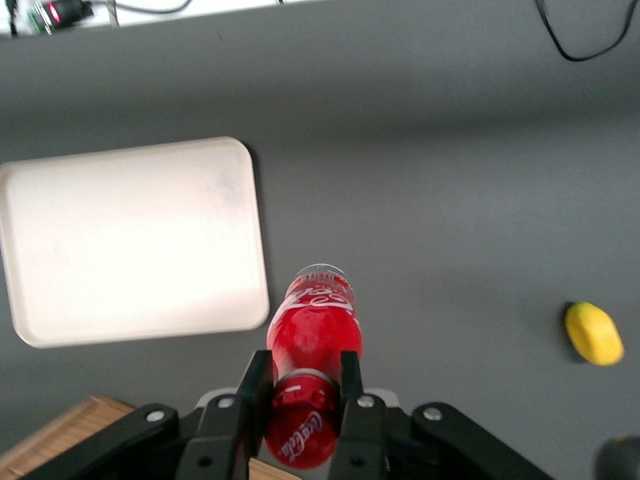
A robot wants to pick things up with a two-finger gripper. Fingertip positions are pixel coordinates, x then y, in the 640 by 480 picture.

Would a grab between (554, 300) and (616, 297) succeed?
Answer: No

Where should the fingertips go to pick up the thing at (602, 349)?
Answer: [[576, 359], [605, 308]]

